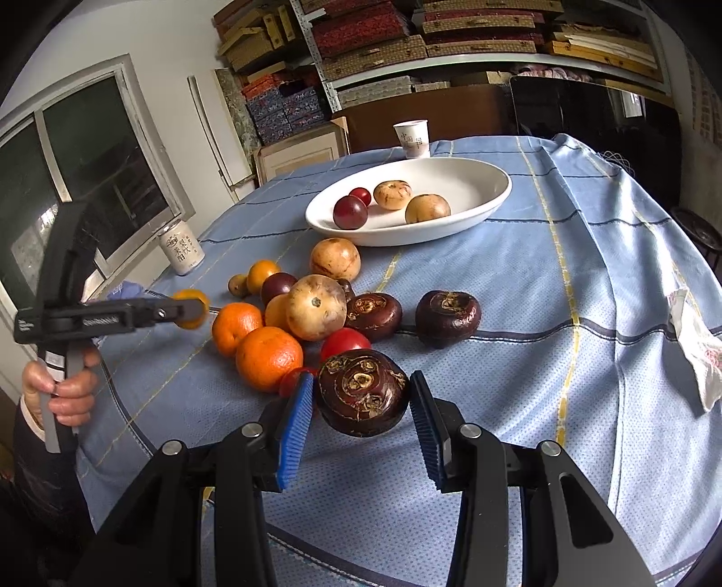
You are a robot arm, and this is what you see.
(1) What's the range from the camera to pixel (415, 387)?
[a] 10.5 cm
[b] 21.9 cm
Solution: [a] 10.5 cm
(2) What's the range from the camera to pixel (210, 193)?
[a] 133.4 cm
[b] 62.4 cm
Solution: [a] 133.4 cm
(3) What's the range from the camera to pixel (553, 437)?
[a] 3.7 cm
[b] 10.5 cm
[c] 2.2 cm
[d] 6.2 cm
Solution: [b] 10.5 cm
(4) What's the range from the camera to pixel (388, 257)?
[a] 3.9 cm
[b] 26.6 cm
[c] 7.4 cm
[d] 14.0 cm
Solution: [b] 26.6 cm
